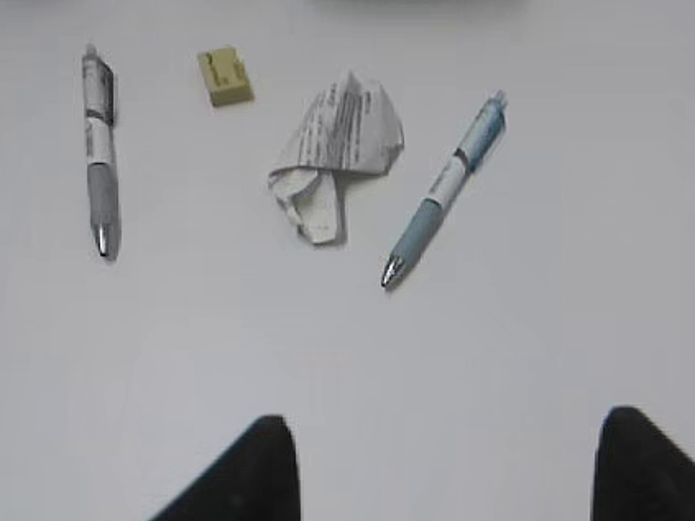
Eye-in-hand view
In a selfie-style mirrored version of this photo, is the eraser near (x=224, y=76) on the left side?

No

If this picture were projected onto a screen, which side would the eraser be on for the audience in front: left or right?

Left

